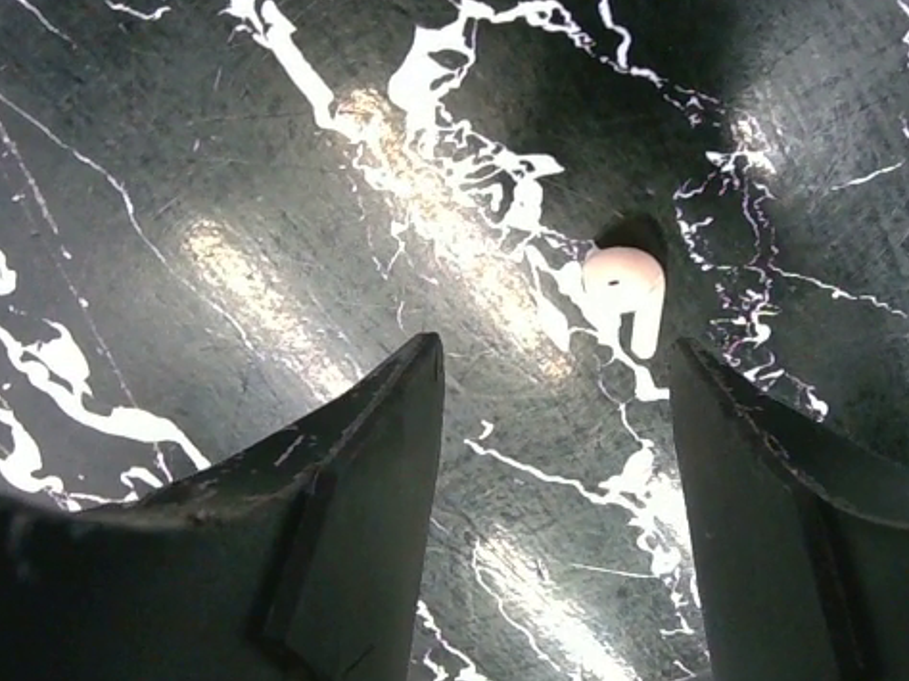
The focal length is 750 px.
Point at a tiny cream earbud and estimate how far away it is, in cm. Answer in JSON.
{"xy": [622, 277], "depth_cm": 16.8}
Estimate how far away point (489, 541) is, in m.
0.227
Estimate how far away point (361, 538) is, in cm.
9.1
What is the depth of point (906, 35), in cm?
15.1
